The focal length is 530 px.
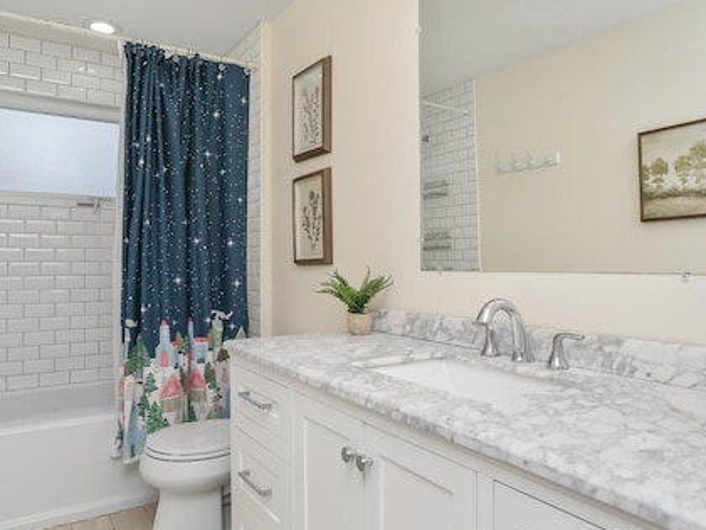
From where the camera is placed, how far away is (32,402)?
2.99 meters

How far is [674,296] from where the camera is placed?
3.78ft

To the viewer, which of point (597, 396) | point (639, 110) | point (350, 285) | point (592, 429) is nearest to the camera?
point (592, 429)

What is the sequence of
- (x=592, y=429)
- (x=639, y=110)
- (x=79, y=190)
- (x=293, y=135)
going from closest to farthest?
(x=592, y=429) < (x=639, y=110) < (x=293, y=135) < (x=79, y=190)

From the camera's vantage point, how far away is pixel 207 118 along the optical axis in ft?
8.83

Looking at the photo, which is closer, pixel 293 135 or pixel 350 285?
pixel 350 285

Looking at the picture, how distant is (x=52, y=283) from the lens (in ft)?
10.2

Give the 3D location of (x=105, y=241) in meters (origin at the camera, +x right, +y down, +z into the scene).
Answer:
(-1.53, -0.15, 3.25)

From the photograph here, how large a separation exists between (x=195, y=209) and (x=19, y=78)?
1.43 m

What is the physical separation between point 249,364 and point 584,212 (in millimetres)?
1054

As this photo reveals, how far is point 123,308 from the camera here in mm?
2419

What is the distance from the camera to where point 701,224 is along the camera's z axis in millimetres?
1116

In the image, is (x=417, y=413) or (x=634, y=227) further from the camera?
(x=634, y=227)

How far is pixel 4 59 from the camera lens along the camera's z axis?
2962mm

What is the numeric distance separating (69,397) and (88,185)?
4.19ft

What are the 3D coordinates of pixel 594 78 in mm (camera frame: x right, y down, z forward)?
(603, -467, 1322)

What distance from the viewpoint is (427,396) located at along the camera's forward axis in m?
1.03

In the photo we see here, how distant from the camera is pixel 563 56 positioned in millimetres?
1399

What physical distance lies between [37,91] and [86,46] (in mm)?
393

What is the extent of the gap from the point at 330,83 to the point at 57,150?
74.0 inches

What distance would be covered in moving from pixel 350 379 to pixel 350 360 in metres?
0.23

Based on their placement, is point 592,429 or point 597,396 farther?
point 597,396

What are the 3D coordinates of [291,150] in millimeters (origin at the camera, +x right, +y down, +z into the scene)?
(-307, -570, 2625)
